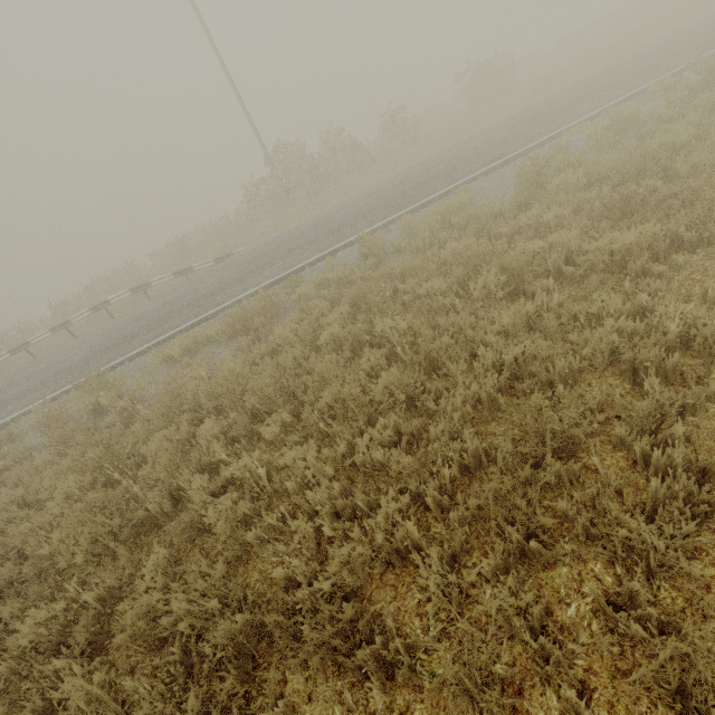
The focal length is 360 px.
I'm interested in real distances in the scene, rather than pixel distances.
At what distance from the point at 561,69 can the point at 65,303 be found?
3202cm

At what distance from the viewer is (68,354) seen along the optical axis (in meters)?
13.4

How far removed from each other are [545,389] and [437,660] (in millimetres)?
2519

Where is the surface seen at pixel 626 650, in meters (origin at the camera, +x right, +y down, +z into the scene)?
(1.56, 1.70, 2.07)

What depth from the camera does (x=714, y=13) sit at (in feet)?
51.4

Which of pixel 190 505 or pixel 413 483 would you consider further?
pixel 190 505

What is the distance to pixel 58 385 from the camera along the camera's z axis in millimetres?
10719

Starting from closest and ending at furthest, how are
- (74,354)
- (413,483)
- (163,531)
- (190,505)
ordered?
(413,483) < (190,505) < (163,531) < (74,354)

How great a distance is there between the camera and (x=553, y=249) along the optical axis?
5.43 meters

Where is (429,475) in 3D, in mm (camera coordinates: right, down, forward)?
(656, 1073, 3256)

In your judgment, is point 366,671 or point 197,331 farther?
point 197,331

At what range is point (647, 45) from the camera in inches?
655

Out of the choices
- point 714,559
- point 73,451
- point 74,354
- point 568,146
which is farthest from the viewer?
point 74,354

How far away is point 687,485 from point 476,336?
252cm

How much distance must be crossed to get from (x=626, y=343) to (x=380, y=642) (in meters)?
3.33

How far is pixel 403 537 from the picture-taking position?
2877 mm

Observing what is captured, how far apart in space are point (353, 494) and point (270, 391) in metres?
2.39

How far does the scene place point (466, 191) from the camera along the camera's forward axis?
937cm

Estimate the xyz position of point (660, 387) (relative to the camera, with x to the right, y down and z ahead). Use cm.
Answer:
(279, 27, 329)

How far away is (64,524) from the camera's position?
407cm

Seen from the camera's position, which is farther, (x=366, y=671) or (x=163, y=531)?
(x=163, y=531)

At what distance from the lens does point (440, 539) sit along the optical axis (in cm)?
300
